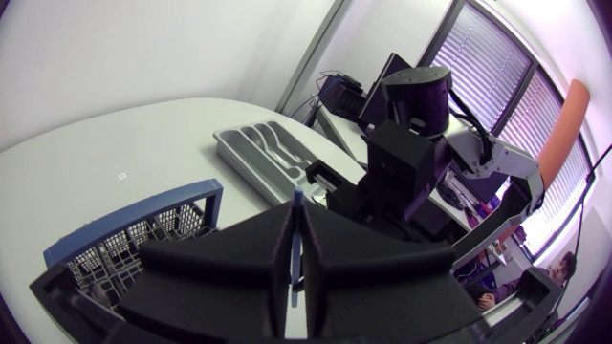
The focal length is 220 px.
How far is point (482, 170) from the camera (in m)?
0.173
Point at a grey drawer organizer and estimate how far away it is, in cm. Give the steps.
Pixel: (271, 168)
Edge pixels: (237, 127), (312, 198)
Apparent span = sqrt((312 - 237)**2 + (198 - 127)**2) = 103 px
True span ~ 29.5 cm
Distance = focal length * true span / apparent span = 220 * 29.5 / 103 = 63.0 cm
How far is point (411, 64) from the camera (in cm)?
176.0
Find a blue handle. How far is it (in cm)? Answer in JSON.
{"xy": [168, 202], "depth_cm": 16.4}
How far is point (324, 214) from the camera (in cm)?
8.0
